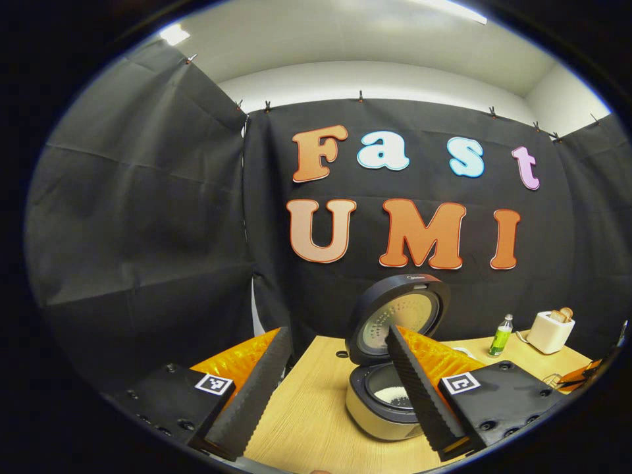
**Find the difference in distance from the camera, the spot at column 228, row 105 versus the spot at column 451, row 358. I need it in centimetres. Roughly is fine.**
78 cm.

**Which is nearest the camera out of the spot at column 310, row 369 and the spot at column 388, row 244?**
The spot at column 310, row 369.

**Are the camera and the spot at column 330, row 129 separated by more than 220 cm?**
No.

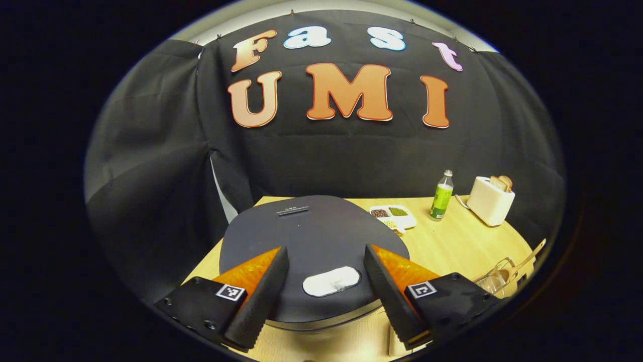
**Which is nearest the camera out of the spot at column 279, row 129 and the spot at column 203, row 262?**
The spot at column 203, row 262.

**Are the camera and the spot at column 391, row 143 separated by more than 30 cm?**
Yes.

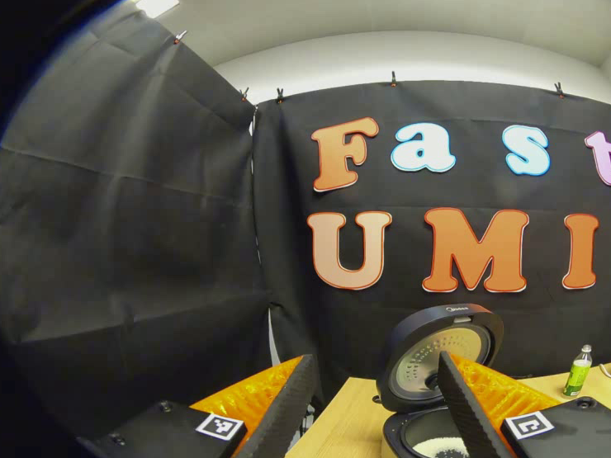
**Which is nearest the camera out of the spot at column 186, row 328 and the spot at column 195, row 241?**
The spot at column 186, row 328.

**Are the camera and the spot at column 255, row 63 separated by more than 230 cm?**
No.

